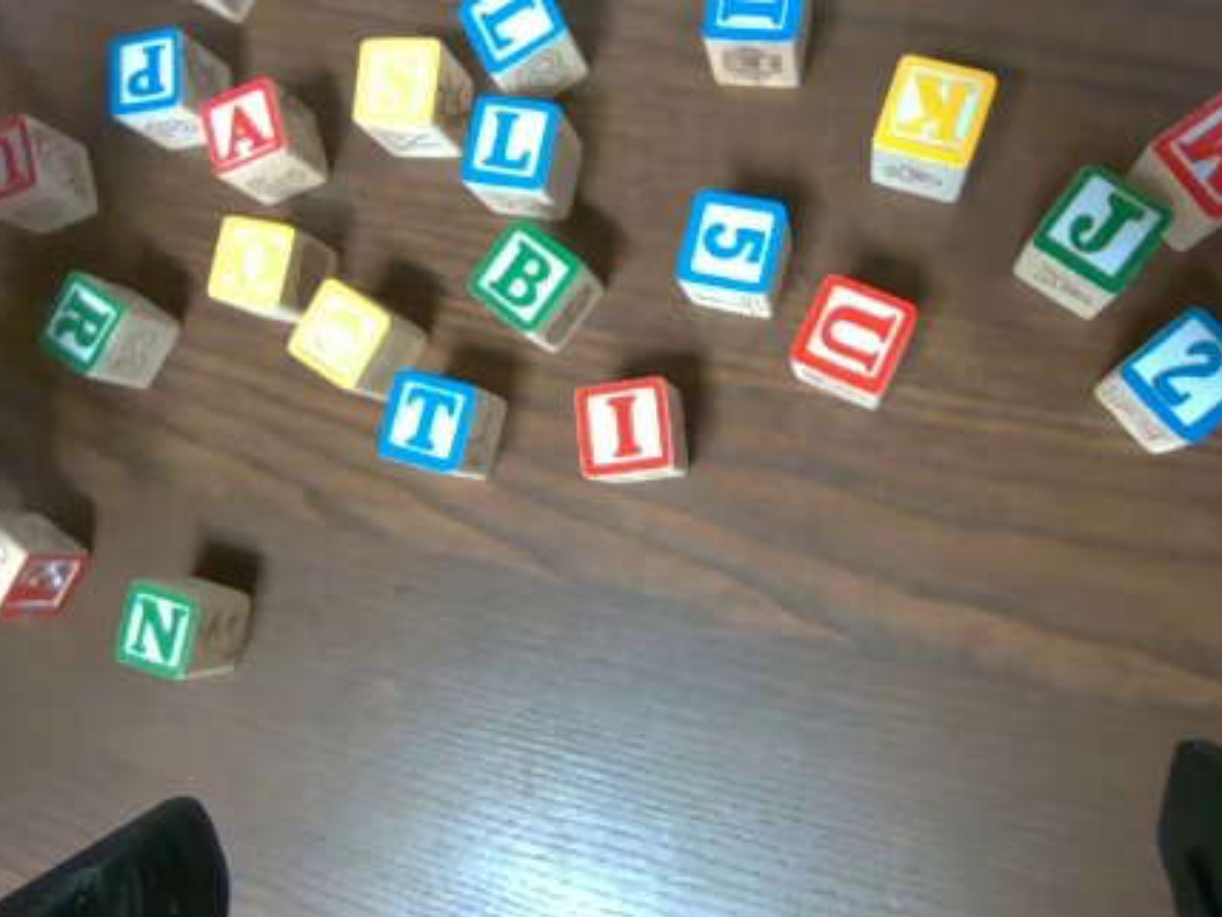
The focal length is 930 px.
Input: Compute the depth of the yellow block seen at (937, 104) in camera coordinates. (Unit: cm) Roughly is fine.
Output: 28 centimeters
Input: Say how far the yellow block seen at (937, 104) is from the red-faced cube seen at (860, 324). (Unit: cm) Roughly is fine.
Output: 7 centimeters
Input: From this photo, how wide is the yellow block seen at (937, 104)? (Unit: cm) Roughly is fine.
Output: 3 centimeters
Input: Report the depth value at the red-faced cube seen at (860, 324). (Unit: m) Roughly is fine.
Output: 0.28 meters
